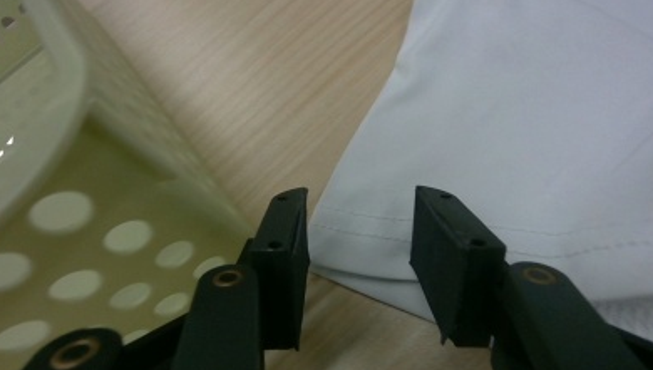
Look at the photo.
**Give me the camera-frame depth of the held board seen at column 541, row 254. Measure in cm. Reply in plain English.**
I can't tell, because I don't see any held board.

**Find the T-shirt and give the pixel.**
column 514, row 116

